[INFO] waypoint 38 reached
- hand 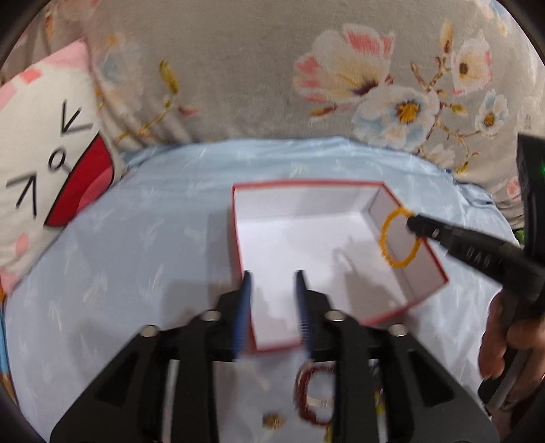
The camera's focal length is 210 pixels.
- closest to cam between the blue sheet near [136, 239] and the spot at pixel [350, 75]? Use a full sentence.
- Weighing the blue sheet near [136, 239] against the spot at pixel [350, 75] for camera distance, the nearer is the blue sheet near [136, 239].
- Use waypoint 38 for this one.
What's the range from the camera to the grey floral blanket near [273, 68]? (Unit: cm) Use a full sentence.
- Along the camera's viewing axis, the grey floral blanket near [273, 68] is 28.4 cm out.
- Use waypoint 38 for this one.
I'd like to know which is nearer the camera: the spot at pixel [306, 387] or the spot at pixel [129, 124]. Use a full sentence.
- Depth-wise, of the spot at pixel [306, 387] and the spot at pixel [129, 124], the nearer is the spot at pixel [306, 387].
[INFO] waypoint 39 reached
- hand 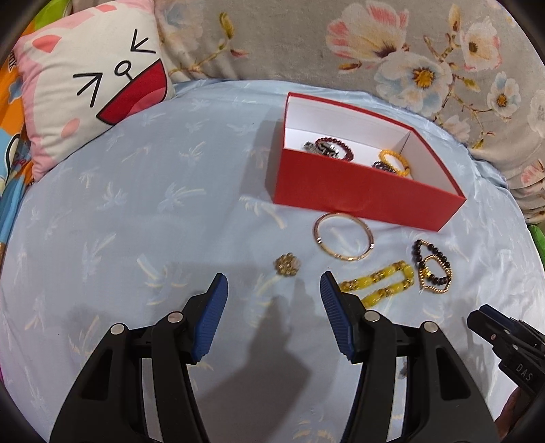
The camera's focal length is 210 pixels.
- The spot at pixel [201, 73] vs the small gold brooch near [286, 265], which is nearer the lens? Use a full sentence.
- Comparing how far the spot at pixel [201, 73] and the small gold brooch near [286, 265] are from the camera, the nearer is the small gold brooch near [286, 265].
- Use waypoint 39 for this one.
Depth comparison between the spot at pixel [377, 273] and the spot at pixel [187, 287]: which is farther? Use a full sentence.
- Comparing how far the spot at pixel [377, 273] and the spot at pixel [187, 287] are from the camera, the farther is the spot at pixel [377, 273].
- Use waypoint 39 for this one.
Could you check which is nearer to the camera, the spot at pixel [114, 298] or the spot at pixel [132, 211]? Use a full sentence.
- When the spot at pixel [114, 298] and the spot at pixel [132, 211] are compared by distance to the camera, the closer is the spot at pixel [114, 298].
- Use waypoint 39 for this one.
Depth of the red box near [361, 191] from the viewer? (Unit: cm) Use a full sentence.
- Seen from the camera, the red box near [361, 191] lies at a depth of 18.4 cm.
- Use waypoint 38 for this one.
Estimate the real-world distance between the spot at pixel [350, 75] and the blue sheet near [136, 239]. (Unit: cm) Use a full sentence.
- Measured in 3D, the distance from the spot at pixel [350, 75] to the blue sheet near [136, 239] is 43.8 cm.
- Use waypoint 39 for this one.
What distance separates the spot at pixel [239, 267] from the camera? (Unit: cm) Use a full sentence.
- Judging by eye, the spot at pixel [239, 267] is 16.2 cm from the camera.
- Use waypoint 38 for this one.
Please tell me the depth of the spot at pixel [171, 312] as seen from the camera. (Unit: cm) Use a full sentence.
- The range from the camera to the spot at pixel [171, 312] is 18.8 cm.
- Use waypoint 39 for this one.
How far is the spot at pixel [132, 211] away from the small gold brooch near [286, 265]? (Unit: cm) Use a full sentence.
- Between the spot at pixel [132, 211] and the small gold brooch near [286, 265], the distance is 16.3 cm.
